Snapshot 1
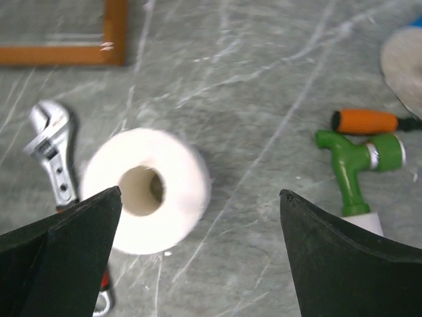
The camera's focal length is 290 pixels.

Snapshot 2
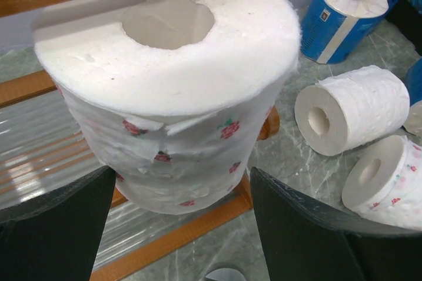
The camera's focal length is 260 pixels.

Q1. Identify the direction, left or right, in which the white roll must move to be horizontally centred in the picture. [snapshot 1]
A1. right

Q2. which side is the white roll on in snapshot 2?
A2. right

